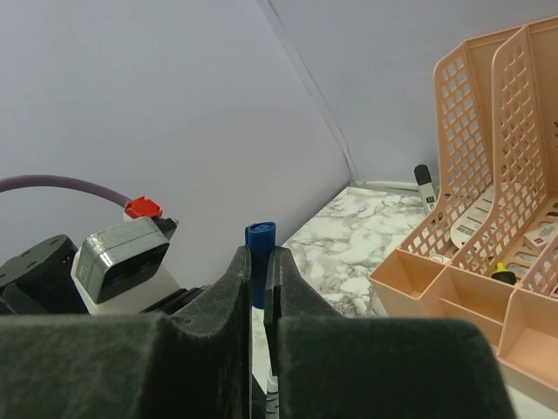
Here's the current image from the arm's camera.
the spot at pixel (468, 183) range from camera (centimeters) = 55.1
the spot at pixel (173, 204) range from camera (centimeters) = 71.2
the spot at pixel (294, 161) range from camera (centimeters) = 84.1
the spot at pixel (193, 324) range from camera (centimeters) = 7.0
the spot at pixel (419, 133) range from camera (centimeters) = 66.8
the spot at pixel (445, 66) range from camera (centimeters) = 47.5
